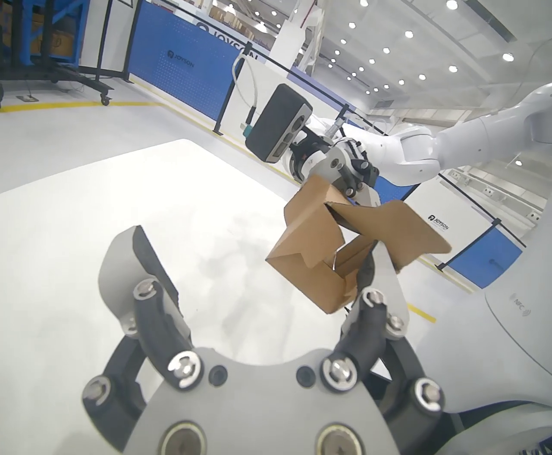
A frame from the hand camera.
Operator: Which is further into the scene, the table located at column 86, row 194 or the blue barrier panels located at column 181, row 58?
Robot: the blue barrier panels
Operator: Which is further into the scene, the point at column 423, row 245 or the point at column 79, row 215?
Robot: the point at column 79, row 215
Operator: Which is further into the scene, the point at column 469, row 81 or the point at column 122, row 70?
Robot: the point at column 469, row 81
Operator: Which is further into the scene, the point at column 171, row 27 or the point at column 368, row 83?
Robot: the point at column 368, row 83
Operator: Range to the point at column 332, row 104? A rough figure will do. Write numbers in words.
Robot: two hundred ninety-eight centimetres
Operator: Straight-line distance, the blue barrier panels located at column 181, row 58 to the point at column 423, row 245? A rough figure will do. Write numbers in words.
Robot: three hundred sixty centimetres
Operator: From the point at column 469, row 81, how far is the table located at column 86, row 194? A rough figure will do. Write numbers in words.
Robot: six hundred eighty-four centimetres
